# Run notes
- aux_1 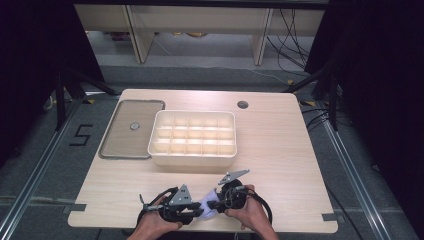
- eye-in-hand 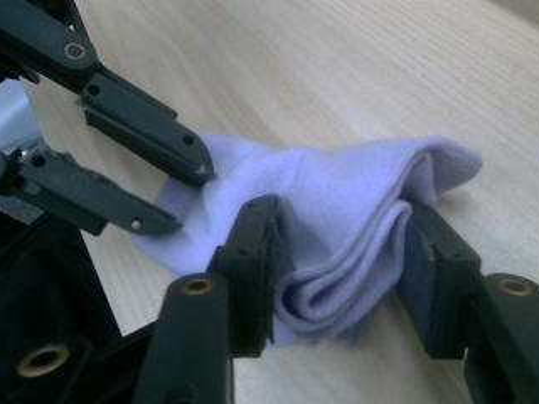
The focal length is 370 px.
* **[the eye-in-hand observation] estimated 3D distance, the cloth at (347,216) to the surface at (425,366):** 5.3 cm
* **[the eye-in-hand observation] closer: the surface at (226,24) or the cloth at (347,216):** the cloth at (347,216)
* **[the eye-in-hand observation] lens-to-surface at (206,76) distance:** 16.2 cm
